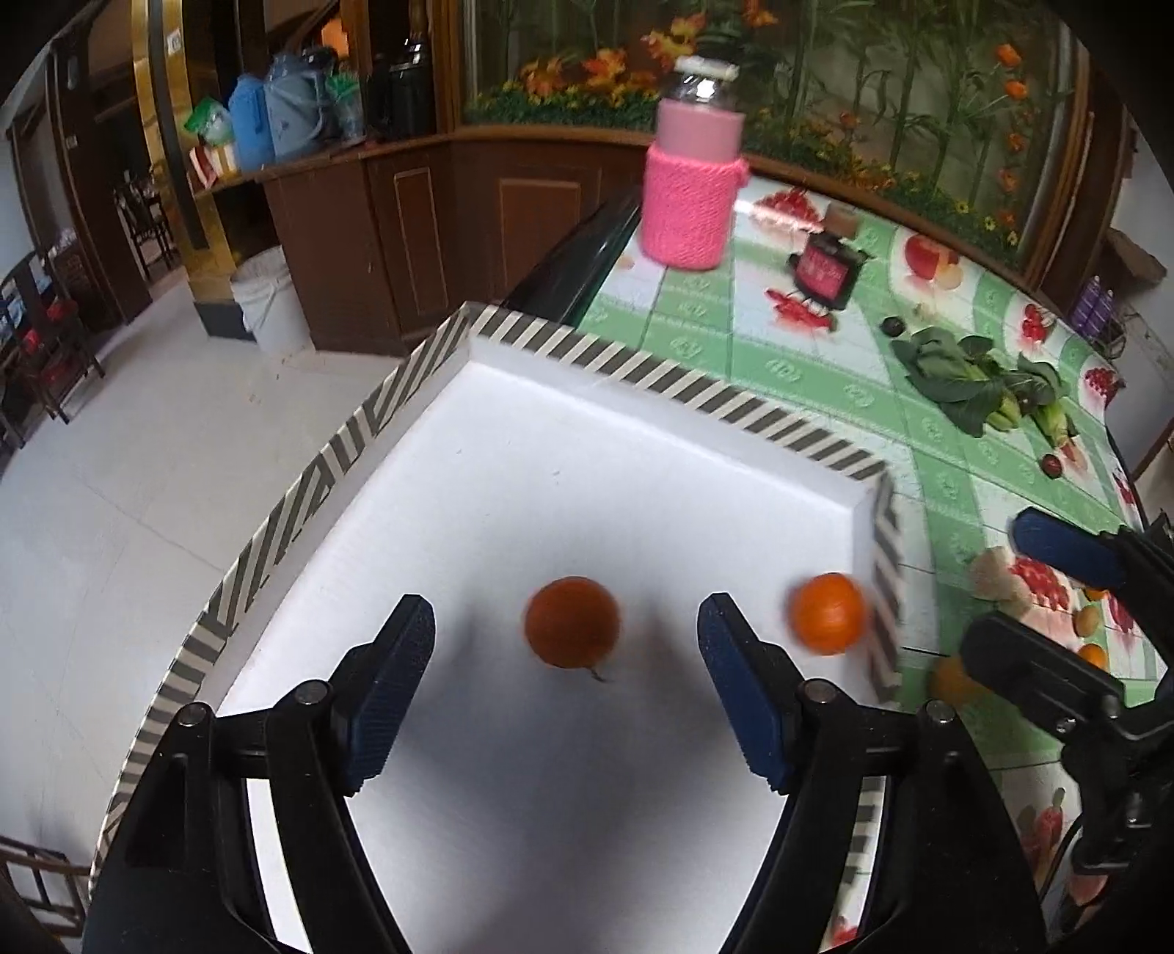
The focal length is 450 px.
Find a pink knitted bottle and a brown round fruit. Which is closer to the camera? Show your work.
Pink knitted bottle: at (695, 173), depth ≈ 27.3 cm
Brown round fruit: at (572, 617), depth ≈ 13.1 cm
Compare the depths: 13.1 < 27.3
Closer to the camera: brown round fruit
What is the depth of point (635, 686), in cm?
14.5
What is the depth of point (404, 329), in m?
1.363
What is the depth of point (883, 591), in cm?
14.7
